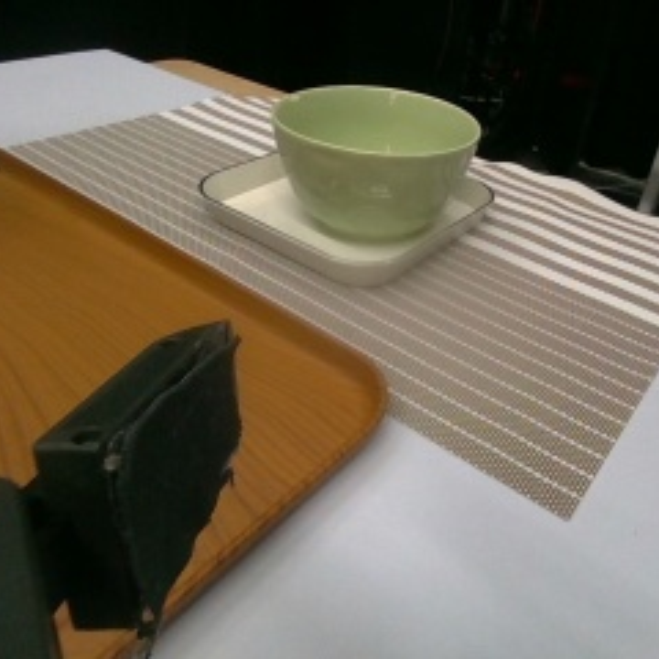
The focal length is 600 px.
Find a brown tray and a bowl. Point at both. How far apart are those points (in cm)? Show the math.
Brown tray: at (1, 300), depth ≈ 27.9 cm
Bowl: at (374, 157), depth ≈ 30.0 cm
Gap in the image plane ≈ 18.9 cm
Depth gap = 30.0 - 27.9 = 2.1 cm
Total distance = √(gap in the image plane² + depth gap²) = √(18.9² + 2.1²) = 19.0 cm
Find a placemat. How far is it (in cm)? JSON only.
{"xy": [520, 336], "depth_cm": 30.3}
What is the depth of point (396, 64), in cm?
159.1
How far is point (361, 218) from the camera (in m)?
0.334
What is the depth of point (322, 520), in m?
0.206
